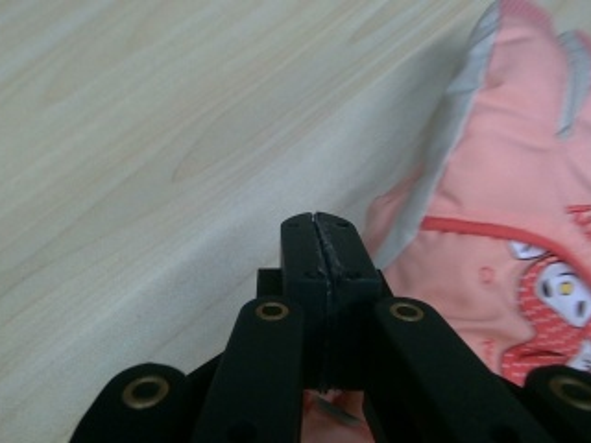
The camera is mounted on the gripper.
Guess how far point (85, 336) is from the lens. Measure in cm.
14.2
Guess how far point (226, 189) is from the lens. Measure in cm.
16.0
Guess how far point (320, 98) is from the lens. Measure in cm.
17.2
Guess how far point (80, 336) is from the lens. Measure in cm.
14.2
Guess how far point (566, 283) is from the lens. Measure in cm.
12.9
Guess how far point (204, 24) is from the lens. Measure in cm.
18.4
